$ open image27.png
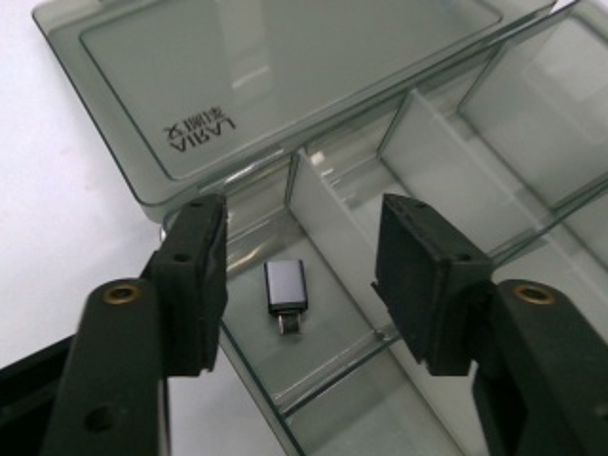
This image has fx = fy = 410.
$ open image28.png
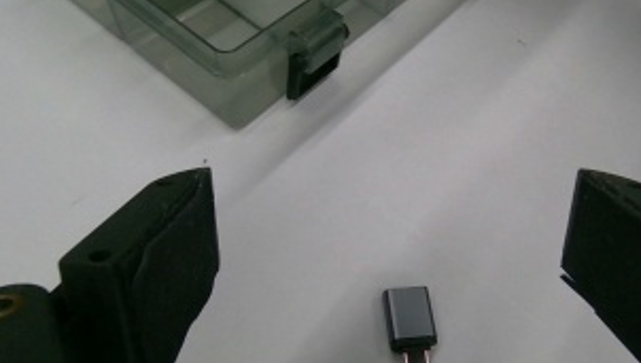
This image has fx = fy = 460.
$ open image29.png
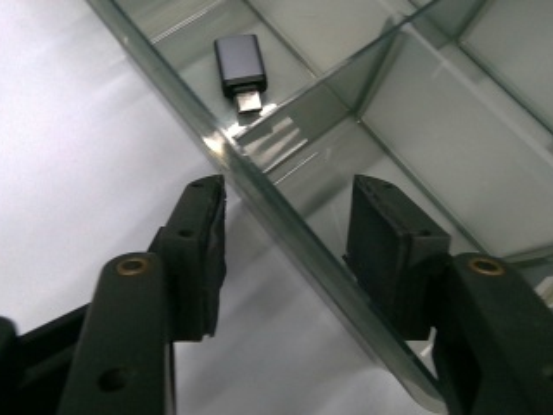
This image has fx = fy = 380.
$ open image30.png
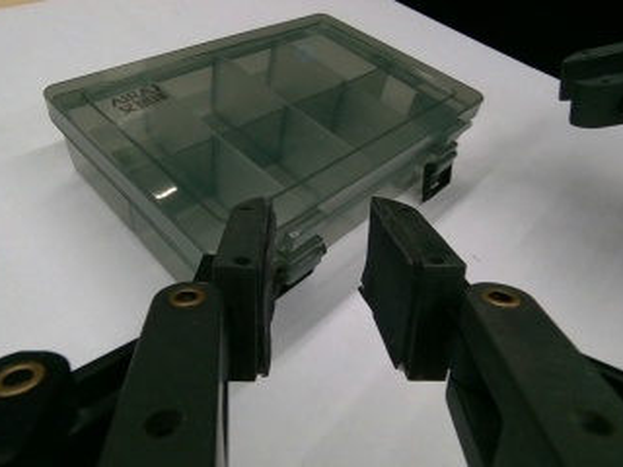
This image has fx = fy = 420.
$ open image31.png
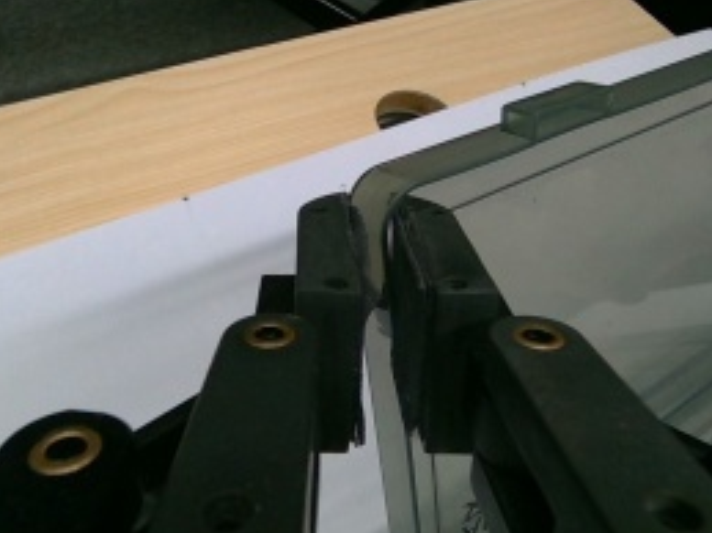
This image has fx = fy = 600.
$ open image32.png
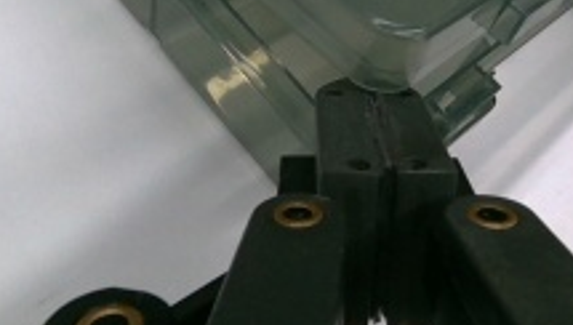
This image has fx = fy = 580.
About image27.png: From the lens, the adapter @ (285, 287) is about 14.7 cm away.
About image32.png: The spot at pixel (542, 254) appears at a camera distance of 6.4 cm.
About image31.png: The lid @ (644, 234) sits 17.4 cm from the camera.
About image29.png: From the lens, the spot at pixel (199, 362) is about 10.0 cm away.
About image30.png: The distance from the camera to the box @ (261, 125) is 21.6 cm.
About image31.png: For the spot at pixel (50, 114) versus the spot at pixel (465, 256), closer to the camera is the spot at pixel (465, 256).
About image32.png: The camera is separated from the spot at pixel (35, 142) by 13.8 cm.
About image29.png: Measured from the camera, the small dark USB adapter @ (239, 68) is 11.6 cm away.
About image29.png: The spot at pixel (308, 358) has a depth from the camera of 10.2 cm.
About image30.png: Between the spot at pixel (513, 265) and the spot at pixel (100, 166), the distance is 21.7 cm.
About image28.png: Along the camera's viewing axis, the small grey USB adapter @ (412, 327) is 13.8 cm out.
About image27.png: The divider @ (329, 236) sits 14.6 cm from the camera.
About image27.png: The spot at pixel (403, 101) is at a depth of 15.0 cm.
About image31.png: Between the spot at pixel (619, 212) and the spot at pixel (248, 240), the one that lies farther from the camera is the spot at pixel (248, 240).
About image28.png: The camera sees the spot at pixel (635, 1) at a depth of 24.6 cm.
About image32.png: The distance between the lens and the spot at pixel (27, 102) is 14.2 cm.
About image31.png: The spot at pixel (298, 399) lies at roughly 6.3 cm from the camera.
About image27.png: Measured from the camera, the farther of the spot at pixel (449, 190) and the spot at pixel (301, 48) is the spot at pixel (301, 48).
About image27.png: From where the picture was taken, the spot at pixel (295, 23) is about 20.8 cm away.
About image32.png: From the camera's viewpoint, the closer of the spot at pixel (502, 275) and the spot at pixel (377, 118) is the spot at pixel (502, 275).
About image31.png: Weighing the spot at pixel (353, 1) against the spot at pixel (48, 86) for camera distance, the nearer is the spot at pixel (353, 1).
